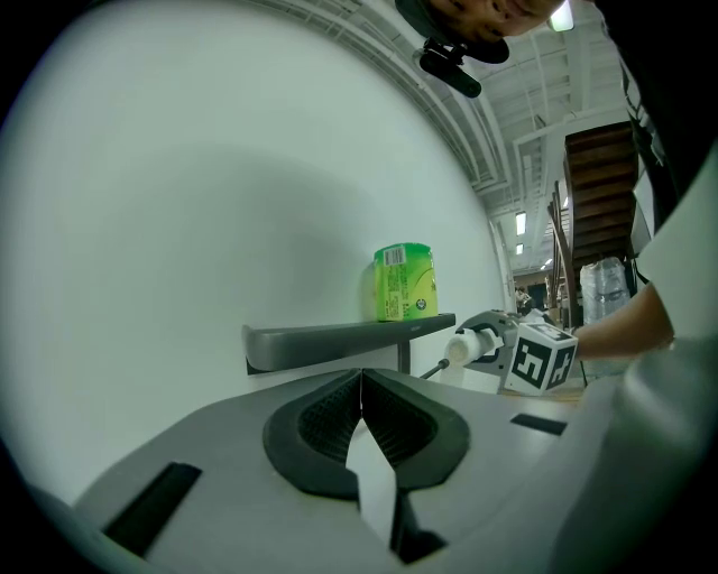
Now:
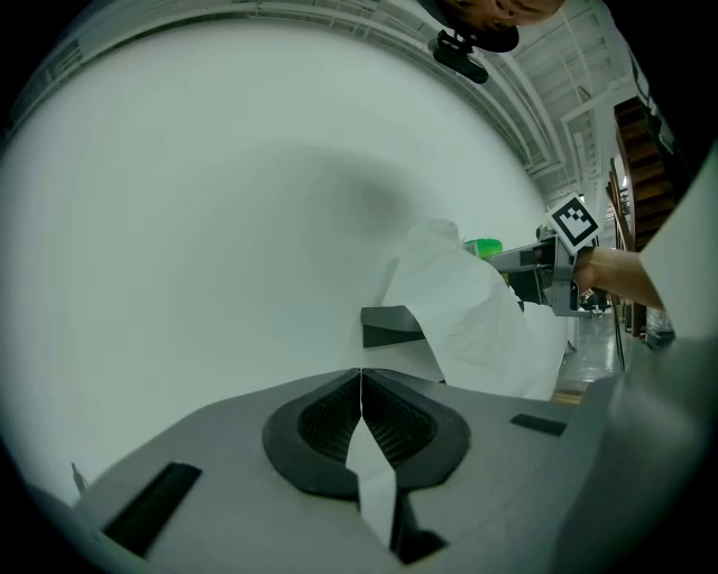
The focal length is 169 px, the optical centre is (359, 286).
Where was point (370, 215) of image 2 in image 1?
[272, 210]
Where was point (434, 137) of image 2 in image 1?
[377, 138]
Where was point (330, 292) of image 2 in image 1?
[206, 302]
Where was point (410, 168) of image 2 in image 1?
[337, 163]
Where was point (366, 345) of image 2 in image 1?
[254, 370]
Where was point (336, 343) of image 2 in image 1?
[215, 367]
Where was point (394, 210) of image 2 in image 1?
[305, 206]
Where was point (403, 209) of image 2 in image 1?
[318, 205]
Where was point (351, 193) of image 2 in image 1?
[252, 183]
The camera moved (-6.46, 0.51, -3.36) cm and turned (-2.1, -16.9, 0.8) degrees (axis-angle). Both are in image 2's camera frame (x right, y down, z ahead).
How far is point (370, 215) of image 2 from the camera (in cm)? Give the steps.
Match in image 1: (272, 210)
Lens distortion: too large to triangulate
Depth ≈ 23.0 cm
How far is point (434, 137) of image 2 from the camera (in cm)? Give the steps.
Match in image 1: (377, 138)
Lens distortion: too large to triangulate
Depth ≈ 35.8 cm
